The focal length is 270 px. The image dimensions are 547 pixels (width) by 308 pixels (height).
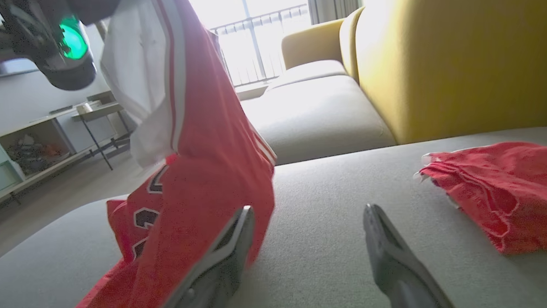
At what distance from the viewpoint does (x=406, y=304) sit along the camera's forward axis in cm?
6.2

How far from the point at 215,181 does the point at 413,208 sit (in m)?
0.216

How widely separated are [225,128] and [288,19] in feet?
13.156

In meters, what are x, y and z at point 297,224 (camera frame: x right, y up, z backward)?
(0.028, -0.084, -0.320)

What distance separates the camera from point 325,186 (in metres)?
0.386

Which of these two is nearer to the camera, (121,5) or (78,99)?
(121,5)

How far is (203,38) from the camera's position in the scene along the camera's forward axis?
24.8 centimetres

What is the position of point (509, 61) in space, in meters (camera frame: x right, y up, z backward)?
(0.455, 0.182, -0.498)

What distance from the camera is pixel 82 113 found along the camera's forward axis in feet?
7.750

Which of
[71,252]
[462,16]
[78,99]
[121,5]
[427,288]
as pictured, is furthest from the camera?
[78,99]

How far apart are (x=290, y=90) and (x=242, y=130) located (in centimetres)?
123.4

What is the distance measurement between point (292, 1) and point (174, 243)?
161.78 inches

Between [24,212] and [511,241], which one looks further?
[24,212]

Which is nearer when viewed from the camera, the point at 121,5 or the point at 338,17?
the point at 121,5

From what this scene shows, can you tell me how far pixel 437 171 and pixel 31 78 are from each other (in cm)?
350.0

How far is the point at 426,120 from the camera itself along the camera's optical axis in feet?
1.935

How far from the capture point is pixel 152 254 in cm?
20.8

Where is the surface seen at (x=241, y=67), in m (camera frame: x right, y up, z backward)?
(-0.442, 1.218, -4.185)

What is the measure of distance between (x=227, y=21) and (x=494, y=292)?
433.1 centimetres

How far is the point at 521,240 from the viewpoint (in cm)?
19.2

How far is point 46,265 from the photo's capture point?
40.7 cm

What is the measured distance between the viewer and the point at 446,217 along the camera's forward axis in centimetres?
26.2

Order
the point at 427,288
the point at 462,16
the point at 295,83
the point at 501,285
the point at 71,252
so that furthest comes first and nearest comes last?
the point at 295,83
the point at 462,16
the point at 71,252
the point at 501,285
the point at 427,288
